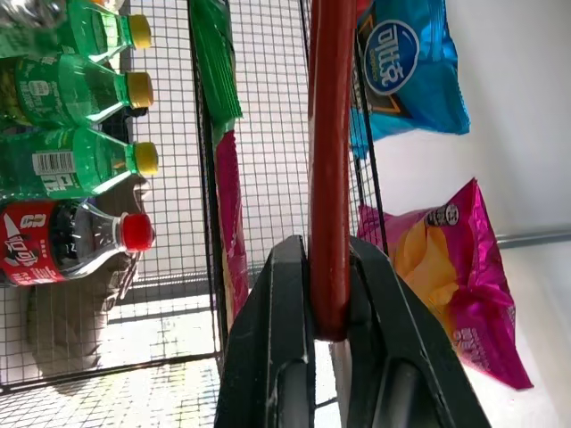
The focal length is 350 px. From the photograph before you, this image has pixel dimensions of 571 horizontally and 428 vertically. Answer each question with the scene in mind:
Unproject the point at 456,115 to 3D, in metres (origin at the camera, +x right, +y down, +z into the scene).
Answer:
(0.133, -0.075, 0.271)

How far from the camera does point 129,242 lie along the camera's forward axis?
10.25 inches

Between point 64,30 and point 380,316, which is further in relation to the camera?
point 64,30

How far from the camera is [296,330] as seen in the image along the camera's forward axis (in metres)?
0.063

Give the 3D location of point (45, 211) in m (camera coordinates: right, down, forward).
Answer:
(-0.163, 0.000, 0.235)

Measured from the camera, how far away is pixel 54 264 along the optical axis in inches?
9.28

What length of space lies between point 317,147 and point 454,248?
0.764ft

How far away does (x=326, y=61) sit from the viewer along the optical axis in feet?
0.222

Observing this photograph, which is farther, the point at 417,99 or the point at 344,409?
the point at 417,99

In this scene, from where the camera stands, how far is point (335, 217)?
6.7 cm

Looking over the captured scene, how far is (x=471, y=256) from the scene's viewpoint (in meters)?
0.259

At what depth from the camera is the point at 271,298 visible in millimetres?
70

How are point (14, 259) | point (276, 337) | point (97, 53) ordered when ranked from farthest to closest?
point (97, 53) → point (14, 259) → point (276, 337)

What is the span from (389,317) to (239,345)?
0.028 meters

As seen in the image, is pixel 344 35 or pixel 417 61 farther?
pixel 417 61

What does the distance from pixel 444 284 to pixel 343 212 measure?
0.243 meters

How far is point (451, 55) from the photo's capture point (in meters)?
0.270

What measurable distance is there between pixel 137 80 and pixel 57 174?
4.16 inches

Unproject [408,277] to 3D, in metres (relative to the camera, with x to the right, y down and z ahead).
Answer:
(0.105, 0.056, 0.299)

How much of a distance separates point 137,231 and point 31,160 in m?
0.101

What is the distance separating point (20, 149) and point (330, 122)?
11.51 inches

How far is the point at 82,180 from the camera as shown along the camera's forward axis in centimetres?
28.1

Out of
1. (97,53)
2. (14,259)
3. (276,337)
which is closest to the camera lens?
(276,337)
